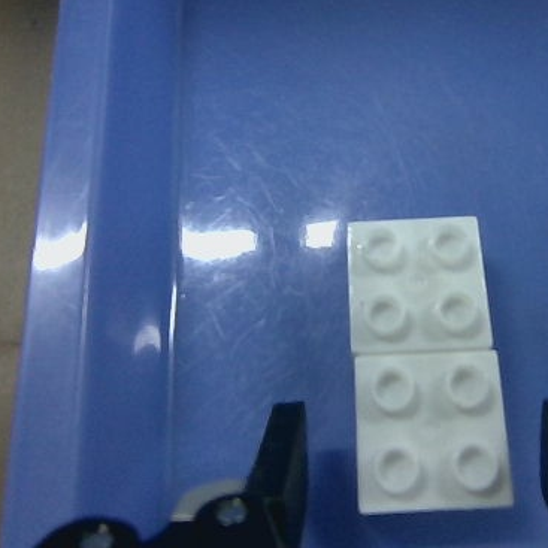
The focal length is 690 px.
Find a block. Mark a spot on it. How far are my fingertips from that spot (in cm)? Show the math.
Where the fingertips would meet: at (422, 439), depth ~ 16.0 cm
Block: at (430, 409), depth ~ 15.3 cm
Forward = object depth - fingertip depth = 15.3 - 16.0 = -0.7 cm
Right of the fingertips ~ 0.1 cm
Down from the fingertips ~ -0.9 cm
Distance = sqrt(forward**2 + right**2 + down**2) = sqrt((-0.7)**2 + 0.1**2 + (-0.9)**2) = 1.1 cm
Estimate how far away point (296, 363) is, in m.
0.175
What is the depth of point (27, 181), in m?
0.199
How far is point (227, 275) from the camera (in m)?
0.186
